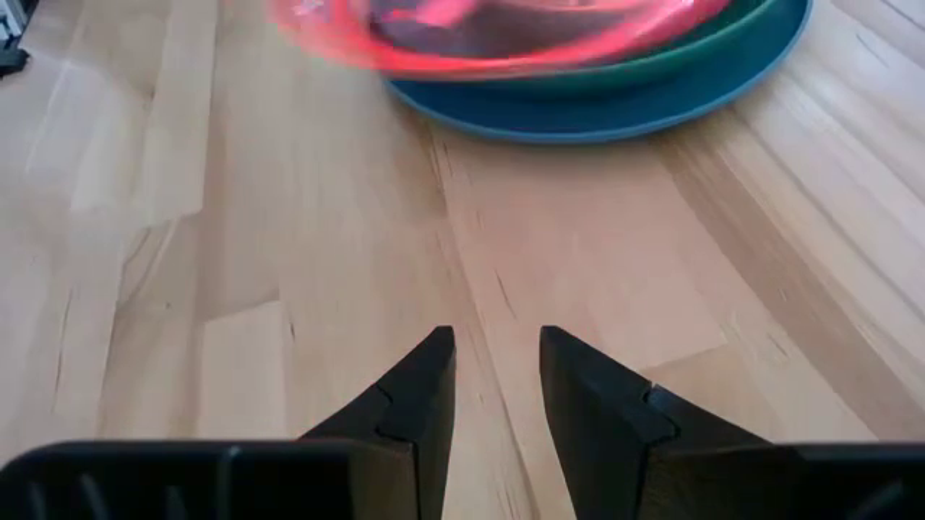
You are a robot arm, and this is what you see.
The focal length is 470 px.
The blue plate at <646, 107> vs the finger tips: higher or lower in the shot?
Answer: higher
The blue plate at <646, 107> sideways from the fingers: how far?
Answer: right by 8.2 cm
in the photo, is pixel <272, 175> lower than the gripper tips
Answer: no
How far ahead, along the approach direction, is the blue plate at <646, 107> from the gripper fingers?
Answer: around 14.7 cm
